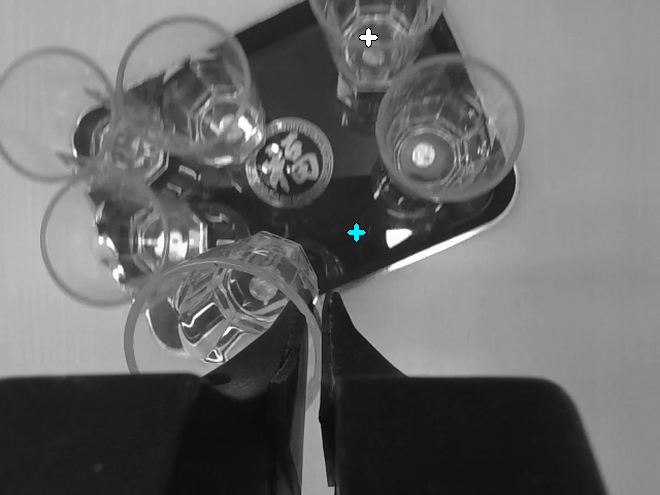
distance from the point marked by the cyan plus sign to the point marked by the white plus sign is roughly 11.2cm
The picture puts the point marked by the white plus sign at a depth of 23.1cm.
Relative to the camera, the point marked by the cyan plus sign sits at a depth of 24.8cm.
